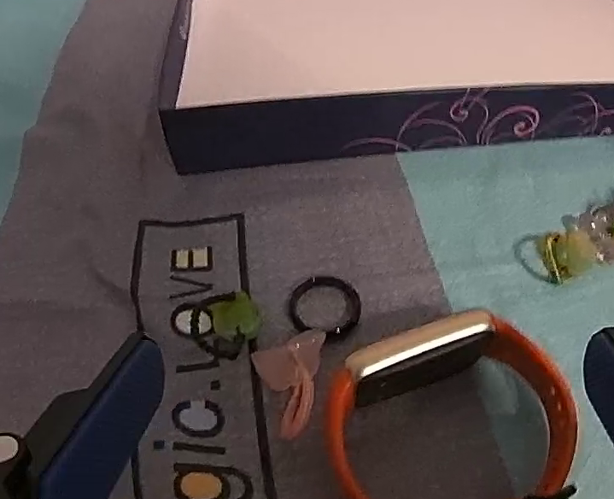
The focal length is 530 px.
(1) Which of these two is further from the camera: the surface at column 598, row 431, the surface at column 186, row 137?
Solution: the surface at column 186, row 137
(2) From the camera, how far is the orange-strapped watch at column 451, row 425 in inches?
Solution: around 5.5 inches
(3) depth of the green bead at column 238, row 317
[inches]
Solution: around 6.3 inches
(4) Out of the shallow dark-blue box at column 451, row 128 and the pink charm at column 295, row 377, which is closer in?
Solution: the pink charm
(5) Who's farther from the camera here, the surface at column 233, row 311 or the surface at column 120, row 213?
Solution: the surface at column 120, row 213
